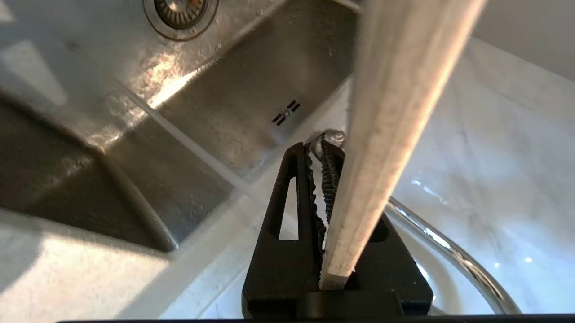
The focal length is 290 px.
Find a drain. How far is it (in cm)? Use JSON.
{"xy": [180, 18], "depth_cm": 41.7}
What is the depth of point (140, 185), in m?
0.41
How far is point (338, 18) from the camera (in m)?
0.51
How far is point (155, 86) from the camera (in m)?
0.44
